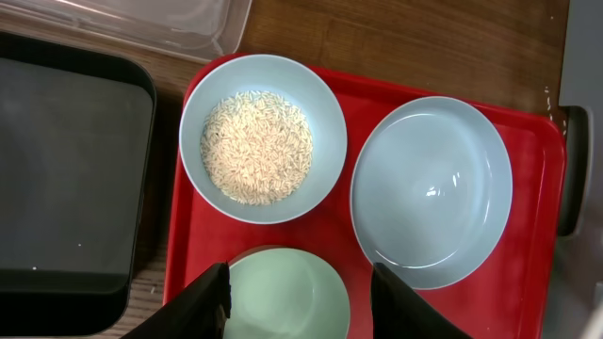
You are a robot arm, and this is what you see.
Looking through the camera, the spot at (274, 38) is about 260 millimeters away.
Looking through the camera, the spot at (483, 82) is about 323 millimeters away.
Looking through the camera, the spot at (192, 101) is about 203 millimeters away.
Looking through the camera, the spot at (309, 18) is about 267 millimeters away.
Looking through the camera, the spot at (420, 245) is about 310 millimeters away.
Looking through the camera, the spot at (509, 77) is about 332 millimeters away.
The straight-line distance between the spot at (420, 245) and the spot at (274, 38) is 243 millimeters.
